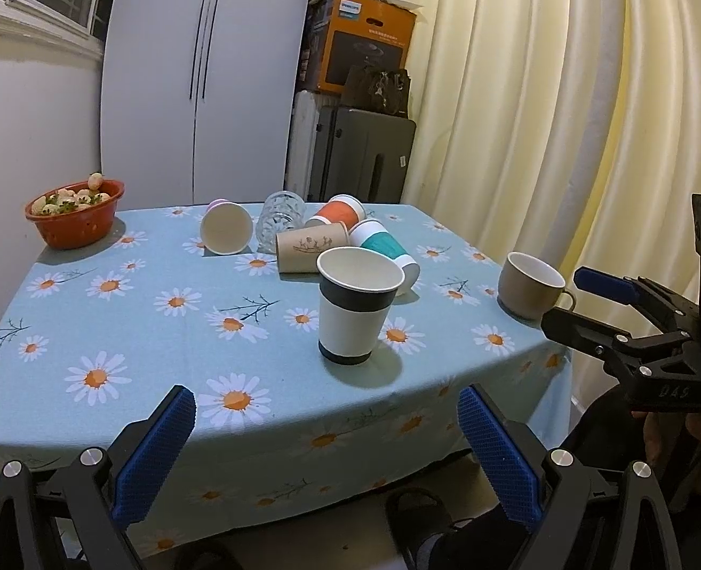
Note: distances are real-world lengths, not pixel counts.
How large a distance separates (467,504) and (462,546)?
10.79 inches

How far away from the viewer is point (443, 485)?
0.601m

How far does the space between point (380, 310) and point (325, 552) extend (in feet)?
1.606

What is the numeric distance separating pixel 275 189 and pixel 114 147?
920mm

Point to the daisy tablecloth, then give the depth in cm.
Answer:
(140, 345), 26.4 cm

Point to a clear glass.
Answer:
(280, 214)

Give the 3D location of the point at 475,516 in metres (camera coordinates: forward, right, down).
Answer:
(0.535, 0.274, 0.482)

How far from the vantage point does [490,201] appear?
1133mm

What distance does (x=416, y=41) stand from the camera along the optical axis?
1.260 m

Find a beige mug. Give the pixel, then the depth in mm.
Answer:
(530,284), 399 mm

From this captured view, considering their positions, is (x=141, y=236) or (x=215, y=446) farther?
(x=141, y=236)

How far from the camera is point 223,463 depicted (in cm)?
22.8

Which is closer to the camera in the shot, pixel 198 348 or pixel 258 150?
pixel 198 348

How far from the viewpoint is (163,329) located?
290mm

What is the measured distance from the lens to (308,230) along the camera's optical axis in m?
0.412

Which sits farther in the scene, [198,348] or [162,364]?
[198,348]

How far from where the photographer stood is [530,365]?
39.9cm

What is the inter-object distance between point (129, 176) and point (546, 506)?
1.835 metres

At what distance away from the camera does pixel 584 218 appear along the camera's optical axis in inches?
31.23

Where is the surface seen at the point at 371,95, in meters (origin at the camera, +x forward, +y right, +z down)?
(1.238, 0.098, -0.803)
